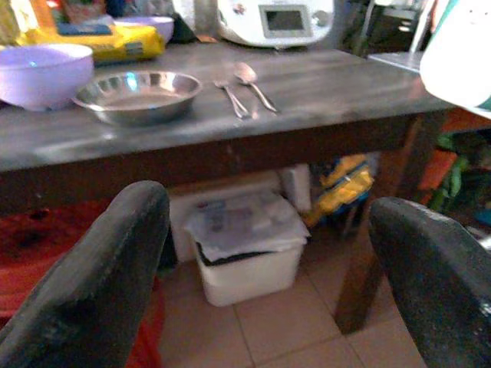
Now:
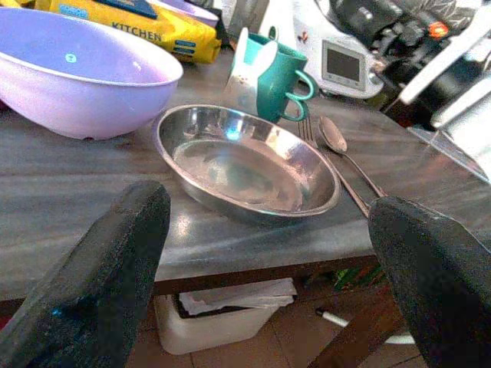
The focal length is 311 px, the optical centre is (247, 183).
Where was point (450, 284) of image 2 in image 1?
on the gripper
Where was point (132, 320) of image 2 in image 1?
on the gripper
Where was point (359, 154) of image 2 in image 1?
[273, 82]
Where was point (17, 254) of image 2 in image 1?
out of view
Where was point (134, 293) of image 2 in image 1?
on the gripper
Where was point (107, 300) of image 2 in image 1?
on the gripper
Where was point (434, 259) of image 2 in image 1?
on the gripper
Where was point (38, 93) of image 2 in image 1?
out of view
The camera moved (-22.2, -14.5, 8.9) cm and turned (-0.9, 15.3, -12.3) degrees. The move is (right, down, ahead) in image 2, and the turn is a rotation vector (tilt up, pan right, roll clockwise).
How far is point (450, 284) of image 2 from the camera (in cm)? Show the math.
Same point in image 1: it moves with the camera, so can't triangulate
Depth ≈ 6.5 cm
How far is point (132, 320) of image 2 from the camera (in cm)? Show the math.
Same point in image 1: it moves with the camera, so can't triangulate
Depth ≈ 7.2 cm
